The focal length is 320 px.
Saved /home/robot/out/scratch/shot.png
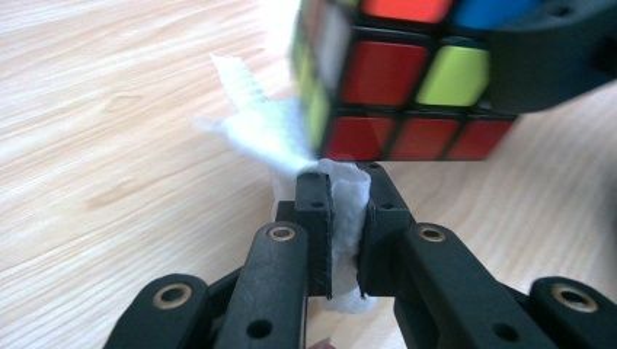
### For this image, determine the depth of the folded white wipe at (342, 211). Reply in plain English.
The depth of the folded white wipe at (342, 211) is 0.079 metres.

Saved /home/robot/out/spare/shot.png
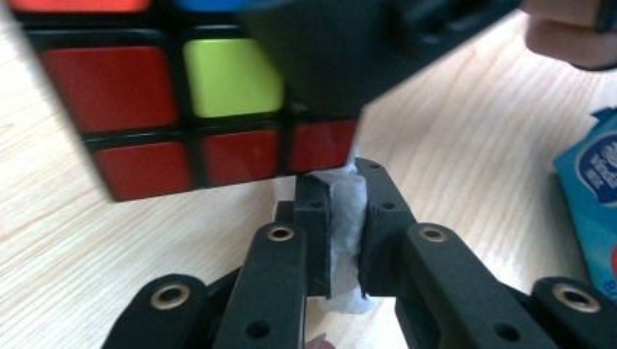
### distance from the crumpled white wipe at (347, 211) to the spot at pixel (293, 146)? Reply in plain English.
Between the crumpled white wipe at (347, 211) and the spot at pixel (293, 146), the distance is 0.037 metres.

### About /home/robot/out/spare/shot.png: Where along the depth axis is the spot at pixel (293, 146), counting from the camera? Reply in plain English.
The range from the camera to the spot at pixel (293, 146) is 0.061 metres.

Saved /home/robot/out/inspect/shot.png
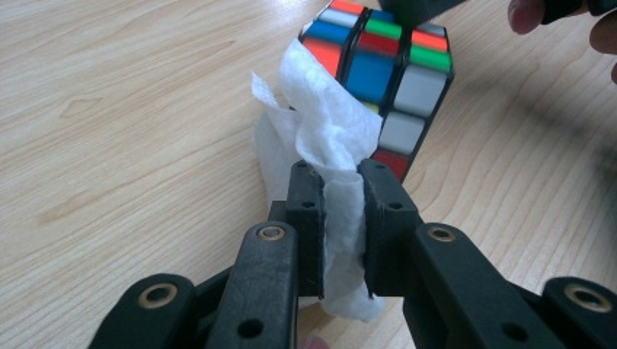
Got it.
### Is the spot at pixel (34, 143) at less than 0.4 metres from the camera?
Yes

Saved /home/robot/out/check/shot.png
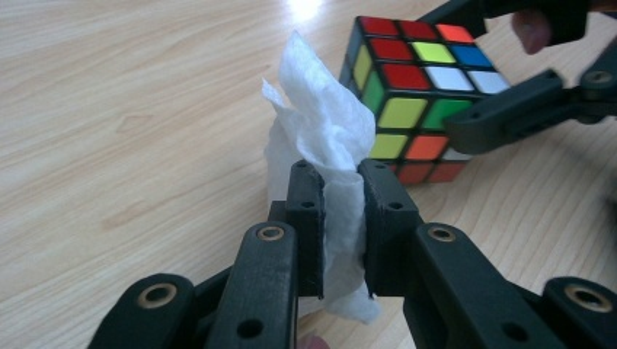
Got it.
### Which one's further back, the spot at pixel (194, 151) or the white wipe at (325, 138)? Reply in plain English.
Depth comparison of the spot at pixel (194, 151) and the white wipe at (325, 138): the farther is the spot at pixel (194, 151).

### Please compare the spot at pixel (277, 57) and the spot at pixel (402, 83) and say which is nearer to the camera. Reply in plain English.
The nearer to the camera, of the spot at pixel (277, 57) and the spot at pixel (402, 83), is the spot at pixel (402, 83).

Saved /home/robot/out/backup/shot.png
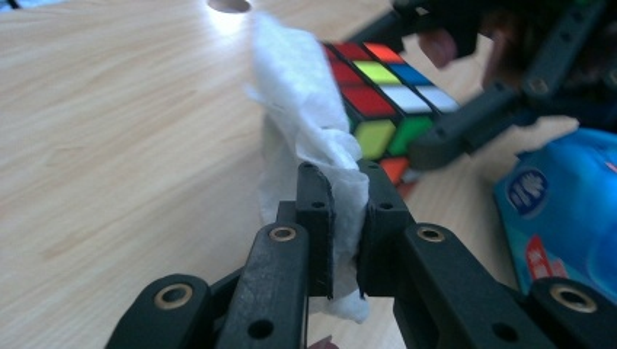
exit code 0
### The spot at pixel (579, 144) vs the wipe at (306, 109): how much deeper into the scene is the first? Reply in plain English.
Behind the wipe at (306, 109), at a greater camera distance, sits the spot at pixel (579, 144), by 0.108 metres.

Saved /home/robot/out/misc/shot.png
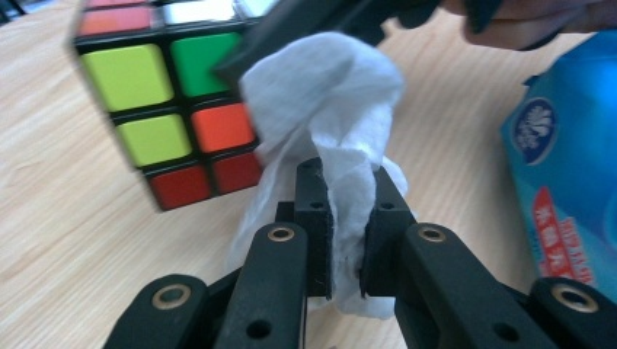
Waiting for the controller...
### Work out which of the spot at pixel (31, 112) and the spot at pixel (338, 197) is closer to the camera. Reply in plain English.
Between the spot at pixel (31, 112) and the spot at pixel (338, 197), the one that comes first in depth is the spot at pixel (338, 197).

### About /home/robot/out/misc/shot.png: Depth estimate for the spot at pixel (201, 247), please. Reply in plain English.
As far as I can tell, the spot at pixel (201, 247) is 0.161 metres from the camera.

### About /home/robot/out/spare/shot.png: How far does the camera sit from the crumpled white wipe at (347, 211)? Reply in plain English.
The z-distance from the camera to the crumpled white wipe at (347, 211) is 0.090 metres.

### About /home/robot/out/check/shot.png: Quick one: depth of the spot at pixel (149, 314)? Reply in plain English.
The estimated depth of the spot at pixel (149, 314) from the camera is 0.050 metres.

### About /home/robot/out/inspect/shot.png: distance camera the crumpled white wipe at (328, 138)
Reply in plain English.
In camera coordinates, the crumpled white wipe at (328, 138) has a depth of 0.085 metres.

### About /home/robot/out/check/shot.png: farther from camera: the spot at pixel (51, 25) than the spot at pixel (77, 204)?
Yes

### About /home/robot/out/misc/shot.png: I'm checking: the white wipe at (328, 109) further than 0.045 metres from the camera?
Yes

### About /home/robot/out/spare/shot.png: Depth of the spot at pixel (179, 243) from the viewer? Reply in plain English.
Along the camera's viewing axis, the spot at pixel (179, 243) is 0.132 metres out.

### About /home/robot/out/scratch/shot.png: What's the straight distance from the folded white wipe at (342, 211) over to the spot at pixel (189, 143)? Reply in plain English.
The folded white wipe at (342, 211) and the spot at pixel (189, 143) sit about 0.118 metres from each other.

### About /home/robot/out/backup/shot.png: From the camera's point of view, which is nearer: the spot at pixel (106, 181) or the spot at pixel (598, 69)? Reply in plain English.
Measured from the camera, the closer of the spot at pixel (106, 181) and the spot at pixel (598, 69) is the spot at pixel (598, 69).

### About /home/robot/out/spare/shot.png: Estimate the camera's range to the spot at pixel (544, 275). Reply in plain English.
Measured from the camera, the spot at pixel (544, 275) is 0.138 metres away.

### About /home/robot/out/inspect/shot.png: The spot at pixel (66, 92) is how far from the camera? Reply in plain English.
The distance between the lens and the spot at pixel (66, 92) is 0.176 metres.

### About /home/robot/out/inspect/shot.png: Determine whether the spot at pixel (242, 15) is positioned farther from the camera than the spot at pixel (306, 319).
Yes

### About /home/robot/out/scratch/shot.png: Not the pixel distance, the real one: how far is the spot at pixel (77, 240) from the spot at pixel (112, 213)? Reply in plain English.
As the crow flies, the spot at pixel (77, 240) to the spot at pixel (112, 213) is 0.017 metres.

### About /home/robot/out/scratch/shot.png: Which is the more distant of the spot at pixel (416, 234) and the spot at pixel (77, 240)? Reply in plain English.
From the camera's viewpoint, the farther of the spot at pixel (416, 234) and the spot at pixel (77, 240) is the spot at pixel (77, 240).

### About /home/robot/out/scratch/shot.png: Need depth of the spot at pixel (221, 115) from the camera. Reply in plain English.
The depth at the spot at pixel (221, 115) is 0.184 metres.

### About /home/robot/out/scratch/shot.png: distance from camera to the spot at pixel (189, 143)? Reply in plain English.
The camera's distance to the spot at pixel (189, 143) comes out to 0.169 metres.

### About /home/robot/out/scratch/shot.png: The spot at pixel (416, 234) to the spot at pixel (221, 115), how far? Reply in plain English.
The actual distance between the spot at pixel (416, 234) and the spot at pixel (221, 115) is close to 0.145 metres.

